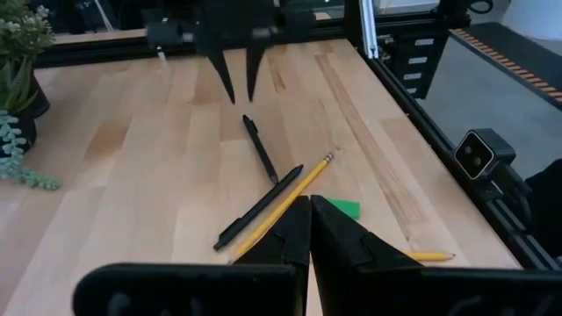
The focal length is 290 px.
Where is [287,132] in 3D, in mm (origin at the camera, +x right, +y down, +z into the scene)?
(6, -41, 414)

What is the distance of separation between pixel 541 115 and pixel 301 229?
7.814 feet

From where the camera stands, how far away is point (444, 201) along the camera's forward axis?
1.048ft

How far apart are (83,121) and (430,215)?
518mm

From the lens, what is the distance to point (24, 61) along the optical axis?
1.237 ft

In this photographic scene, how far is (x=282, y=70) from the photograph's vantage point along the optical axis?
55.0cm

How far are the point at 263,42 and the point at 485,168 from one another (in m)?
0.273

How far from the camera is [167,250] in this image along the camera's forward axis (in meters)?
0.287

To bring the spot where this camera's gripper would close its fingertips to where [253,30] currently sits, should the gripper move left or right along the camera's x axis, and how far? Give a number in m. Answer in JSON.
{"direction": "left", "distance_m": 0.040}

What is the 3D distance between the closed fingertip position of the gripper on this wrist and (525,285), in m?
0.078

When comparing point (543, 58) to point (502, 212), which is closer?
point (502, 212)

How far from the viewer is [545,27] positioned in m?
2.437

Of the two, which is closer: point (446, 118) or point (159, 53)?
point (159, 53)

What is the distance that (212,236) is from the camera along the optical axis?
297mm

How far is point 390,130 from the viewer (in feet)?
1.354

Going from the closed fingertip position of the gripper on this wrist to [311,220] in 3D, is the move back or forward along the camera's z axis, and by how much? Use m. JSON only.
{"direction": "back", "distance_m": 0.025}

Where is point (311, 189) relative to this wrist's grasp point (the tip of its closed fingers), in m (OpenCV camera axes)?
(0.023, 0.014, 0.228)

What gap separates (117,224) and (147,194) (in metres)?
0.046

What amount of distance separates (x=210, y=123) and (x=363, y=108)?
0.795 ft

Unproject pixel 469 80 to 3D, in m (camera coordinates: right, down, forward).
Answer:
(1.392, -0.606, 2.115)

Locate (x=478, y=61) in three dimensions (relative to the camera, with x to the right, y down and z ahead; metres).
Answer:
(1.616, -0.832, 2.341)

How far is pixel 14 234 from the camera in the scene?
12.11 inches

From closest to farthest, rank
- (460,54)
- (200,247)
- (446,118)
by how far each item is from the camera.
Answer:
(200,247), (446,118), (460,54)

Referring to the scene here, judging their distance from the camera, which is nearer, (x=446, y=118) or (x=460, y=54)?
(x=446, y=118)

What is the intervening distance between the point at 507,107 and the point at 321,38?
1849 millimetres

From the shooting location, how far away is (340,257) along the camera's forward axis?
0.220 feet

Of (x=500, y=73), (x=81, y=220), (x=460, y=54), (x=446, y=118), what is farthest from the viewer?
(x=460, y=54)
